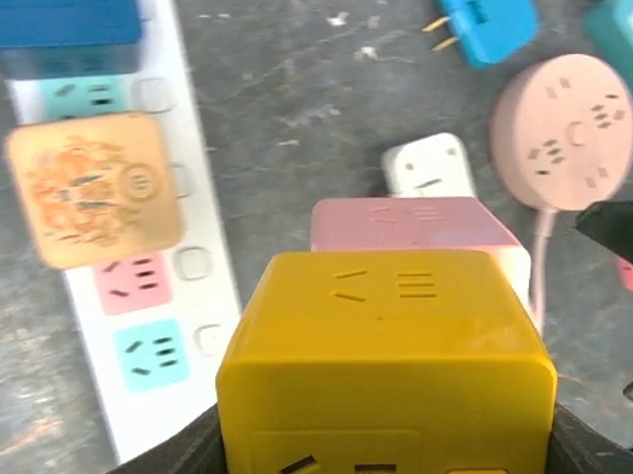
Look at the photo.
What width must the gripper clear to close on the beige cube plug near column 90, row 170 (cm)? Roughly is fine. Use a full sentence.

In reality, the beige cube plug near column 90, row 170 is 6 cm wide.

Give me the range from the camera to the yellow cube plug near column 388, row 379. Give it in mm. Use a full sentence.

In this image, the depth of the yellow cube plug near column 388, row 379 is roughly 104 mm.

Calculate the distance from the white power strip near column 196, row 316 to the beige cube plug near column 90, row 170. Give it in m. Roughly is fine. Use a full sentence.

Taking depth into account, the white power strip near column 196, row 316 and the beige cube plug near column 90, row 170 are 0.10 m apart.

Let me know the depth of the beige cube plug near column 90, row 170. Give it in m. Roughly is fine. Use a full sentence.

The depth of the beige cube plug near column 90, row 170 is 0.24 m.

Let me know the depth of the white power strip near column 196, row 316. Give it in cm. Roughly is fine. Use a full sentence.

The white power strip near column 196, row 316 lies at roughly 32 cm from the camera.

